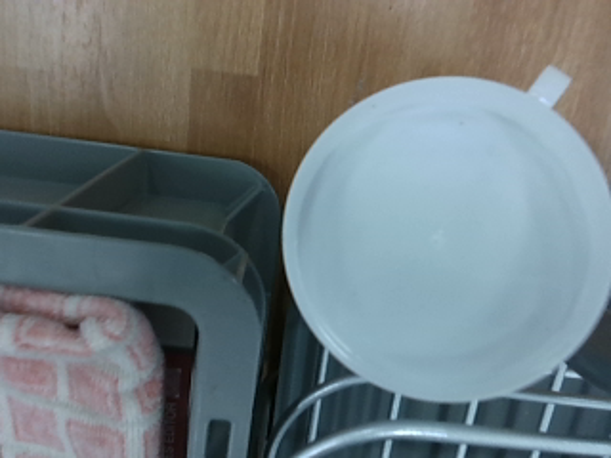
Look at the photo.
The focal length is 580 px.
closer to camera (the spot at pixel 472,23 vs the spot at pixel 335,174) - The spot at pixel 335,174
